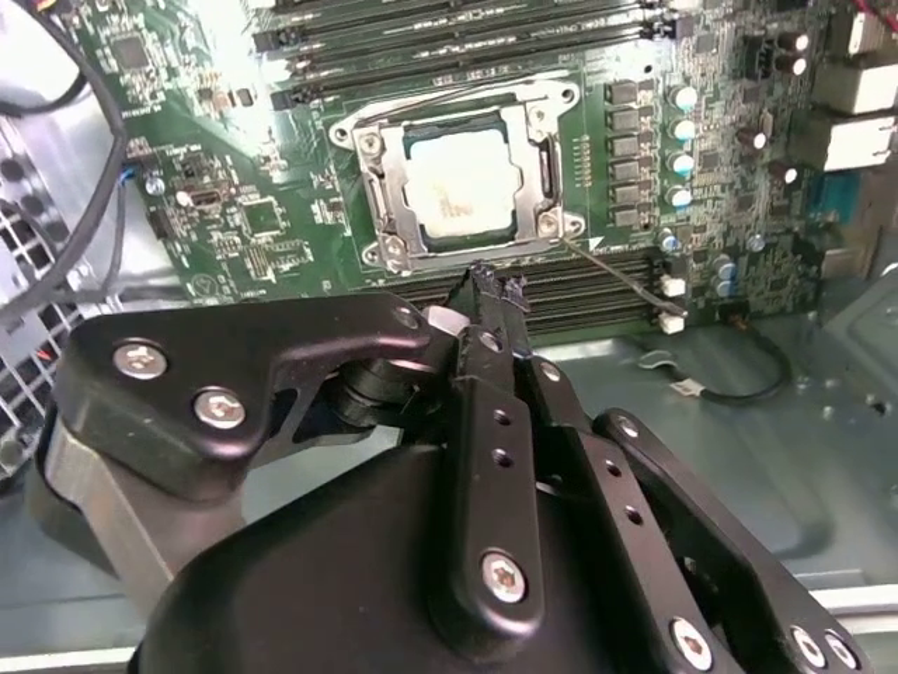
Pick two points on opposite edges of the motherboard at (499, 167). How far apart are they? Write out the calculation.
True span ≈ 29.5 cm
Edges: (132, 167), (863, 167)
Span in the image = 863 - 132 = 731 px
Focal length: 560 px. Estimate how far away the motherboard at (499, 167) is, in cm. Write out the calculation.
Depth = focal length · true span / span in the image = 560 · 29.5 / 731 = 22.6 cm
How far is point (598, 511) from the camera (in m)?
0.08
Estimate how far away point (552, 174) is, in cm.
23.7
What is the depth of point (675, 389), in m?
0.25
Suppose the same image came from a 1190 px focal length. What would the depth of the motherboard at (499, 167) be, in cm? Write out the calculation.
Depth = focal length · true span / span in the image = 1190 · 29.5 / 731 = 48.0 cm
